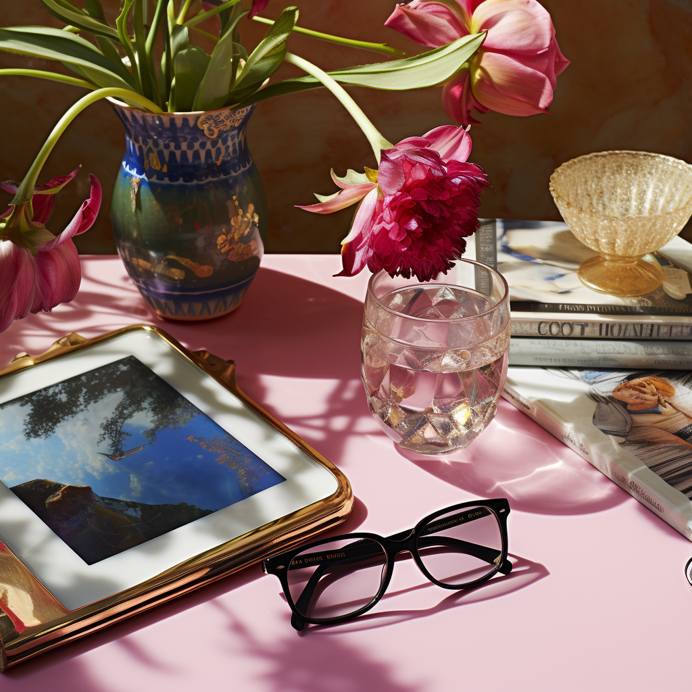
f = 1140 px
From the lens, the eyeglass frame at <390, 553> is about 0.66 meters away.
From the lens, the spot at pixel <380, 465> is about 0.74 meters away.
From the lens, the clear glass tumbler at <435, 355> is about 0.70 meters away.
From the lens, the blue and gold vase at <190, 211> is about 0.80 meters away.
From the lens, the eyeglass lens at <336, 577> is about 0.65 meters away.
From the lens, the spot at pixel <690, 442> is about 0.73 meters away.
